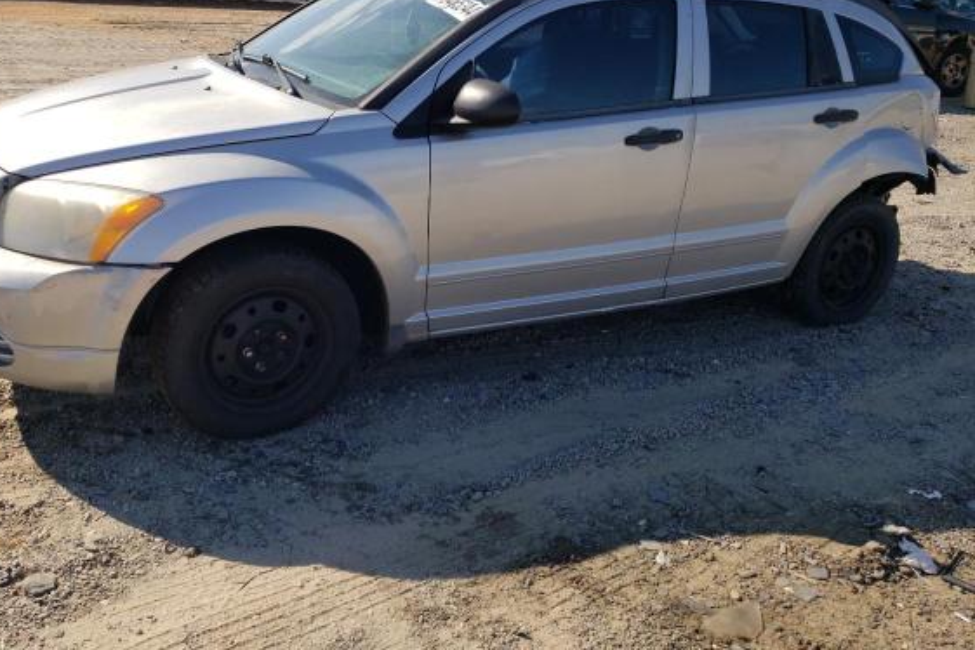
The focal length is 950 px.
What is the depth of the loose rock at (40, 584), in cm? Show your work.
Opposite edges: (19, 589), (57, 578)
Physical size ~ 12.0 cm
Size in pixels = sqrt((57 - 19)**2 + (589 - 578)**2) = 40 px
Depth = focal length * physical size / size in pixels = 950 * 12.0 / 40 = 285.0 cm
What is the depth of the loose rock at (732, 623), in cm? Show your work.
Opposite edges: (701, 622), (763, 620)
Physical size ~ 19.0 cm
Size in pixels = sqrt((763 - 701)**2 + (622 - 620)**2) = 62 px
Depth = focal length * physical size / size in pixels = 950 * 19.0 / 62 = 291.1 cm
